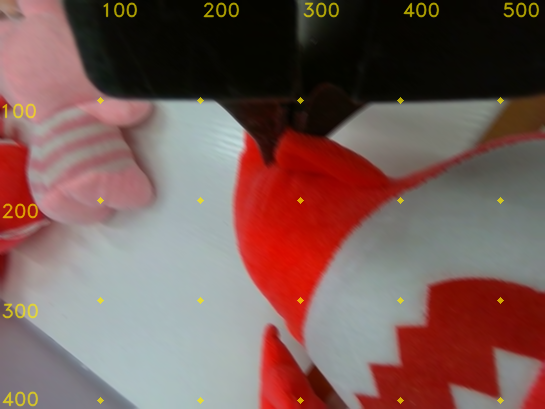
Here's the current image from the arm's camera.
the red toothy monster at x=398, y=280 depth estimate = 77mm
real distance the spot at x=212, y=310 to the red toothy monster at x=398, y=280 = 230mm
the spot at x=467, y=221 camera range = 73mm
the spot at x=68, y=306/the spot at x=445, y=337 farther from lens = the spot at x=68, y=306
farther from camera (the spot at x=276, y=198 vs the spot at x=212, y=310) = the spot at x=212, y=310
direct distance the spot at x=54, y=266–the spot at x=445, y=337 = 410mm
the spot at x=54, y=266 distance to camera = 368mm
